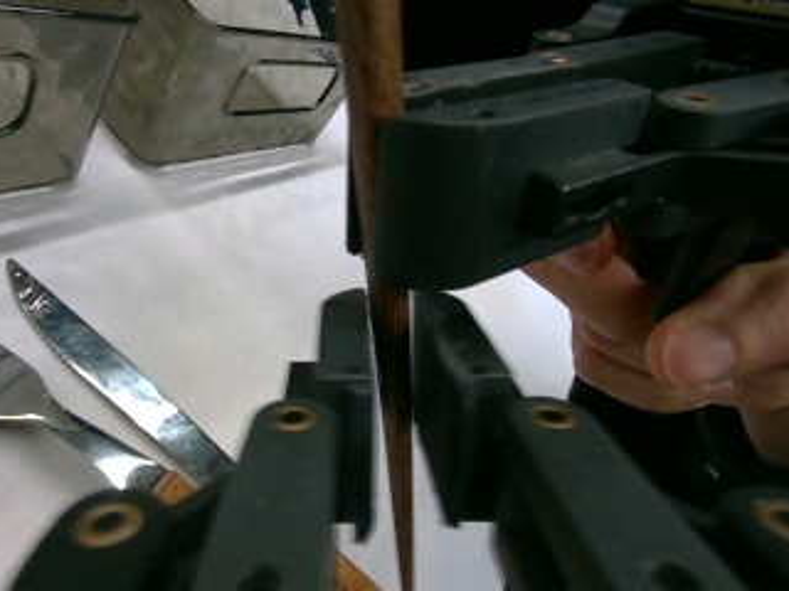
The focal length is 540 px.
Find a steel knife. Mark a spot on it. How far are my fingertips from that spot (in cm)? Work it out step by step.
Where the fingertips would meet: at (390, 331), depth ≈ 11.4 cm
Steel knife: at (89, 353), depth ≈ 17.8 cm
Ahead = object depth - fingertip depth = 17.8 - 11.4 = 6.4 cm
Right of the fingertips ≈ -9.4 cm
Down from the fingertips ≈ 1.2 cm
Distance = √(ahead² + right² + down²) = √(6.4² + (-9.4)² + 1.2²) = 11.4 cm
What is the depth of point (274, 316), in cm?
24.1
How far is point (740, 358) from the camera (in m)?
0.088
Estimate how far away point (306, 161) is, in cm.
34.3
